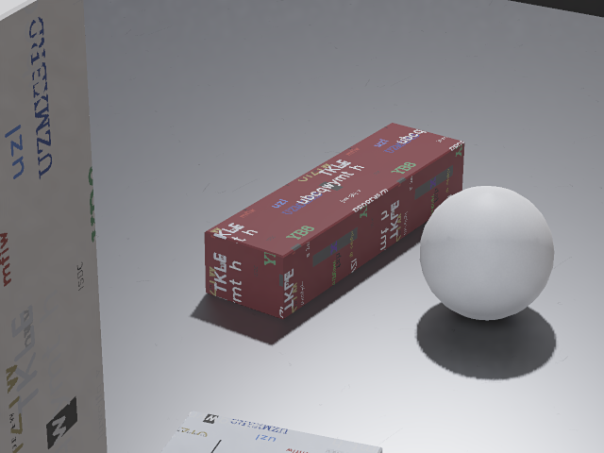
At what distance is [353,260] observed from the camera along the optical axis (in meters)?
0.89

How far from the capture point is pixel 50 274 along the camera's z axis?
1.515 feet

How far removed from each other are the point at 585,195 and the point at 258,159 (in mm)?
198

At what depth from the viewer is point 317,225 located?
0.87 m

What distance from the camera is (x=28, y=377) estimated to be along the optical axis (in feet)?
1.51

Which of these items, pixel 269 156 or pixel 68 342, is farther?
pixel 269 156

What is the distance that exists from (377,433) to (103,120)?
1.308ft

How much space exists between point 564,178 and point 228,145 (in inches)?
8.14

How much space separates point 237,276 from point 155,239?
9.0 cm

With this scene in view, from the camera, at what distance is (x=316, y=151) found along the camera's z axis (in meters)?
1.04

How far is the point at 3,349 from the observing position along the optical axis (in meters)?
0.45

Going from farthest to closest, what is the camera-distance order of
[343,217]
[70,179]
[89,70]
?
[89,70] → [343,217] → [70,179]

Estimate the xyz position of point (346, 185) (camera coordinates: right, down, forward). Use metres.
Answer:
(0.024, -0.022, 0.910)

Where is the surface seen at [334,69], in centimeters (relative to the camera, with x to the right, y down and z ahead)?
(2.2, -10.8, 117.0)

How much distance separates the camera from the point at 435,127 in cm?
107.7

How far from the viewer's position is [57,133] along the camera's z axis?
45.2 centimetres

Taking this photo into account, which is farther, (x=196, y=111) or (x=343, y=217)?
(x=196, y=111)
